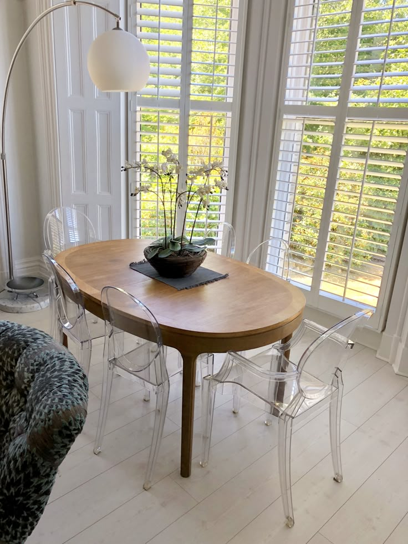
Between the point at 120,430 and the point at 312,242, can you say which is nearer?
the point at 120,430

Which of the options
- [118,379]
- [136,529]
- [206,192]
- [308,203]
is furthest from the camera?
[308,203]

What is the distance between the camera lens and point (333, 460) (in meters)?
1.87

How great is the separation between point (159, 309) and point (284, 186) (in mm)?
1922

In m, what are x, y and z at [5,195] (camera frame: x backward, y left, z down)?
(-3.28, 1.52, -0.59)

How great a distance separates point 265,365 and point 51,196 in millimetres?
2481

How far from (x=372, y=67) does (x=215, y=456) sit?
245 centimetres

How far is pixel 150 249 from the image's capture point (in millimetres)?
2143

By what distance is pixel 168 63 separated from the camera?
3.35 m

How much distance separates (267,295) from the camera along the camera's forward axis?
2.04m

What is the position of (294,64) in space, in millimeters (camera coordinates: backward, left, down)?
(-3145, -665, -1520)

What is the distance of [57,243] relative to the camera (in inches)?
116

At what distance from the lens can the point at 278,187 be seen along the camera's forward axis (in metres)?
3.38

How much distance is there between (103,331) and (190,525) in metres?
1.09

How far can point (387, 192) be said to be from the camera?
106 inches

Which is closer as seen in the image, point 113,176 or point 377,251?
point 377,251

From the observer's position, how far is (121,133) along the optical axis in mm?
3510

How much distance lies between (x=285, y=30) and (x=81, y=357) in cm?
267

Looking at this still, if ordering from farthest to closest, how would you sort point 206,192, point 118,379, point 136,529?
point 118,379 > point 206,192 > point 136,529

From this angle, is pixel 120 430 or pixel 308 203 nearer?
pixel 120 430

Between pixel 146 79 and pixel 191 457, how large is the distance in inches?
71.0

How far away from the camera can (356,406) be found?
2410 millimetres

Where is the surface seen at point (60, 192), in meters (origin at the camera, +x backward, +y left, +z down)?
(-3.51, 1.18, -0.65)
